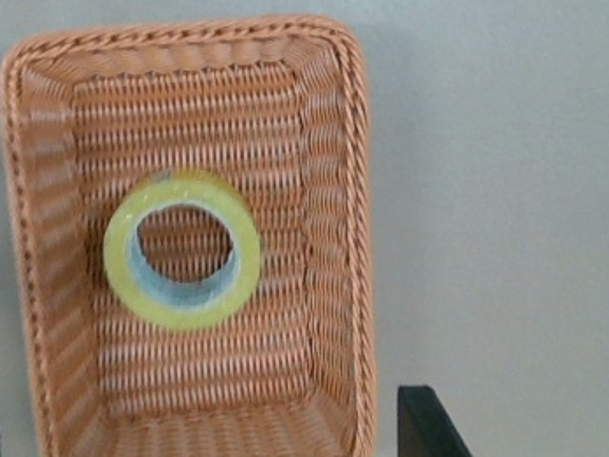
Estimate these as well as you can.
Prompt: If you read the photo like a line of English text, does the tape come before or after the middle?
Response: Before

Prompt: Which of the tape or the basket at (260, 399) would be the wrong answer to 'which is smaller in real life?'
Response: The basket

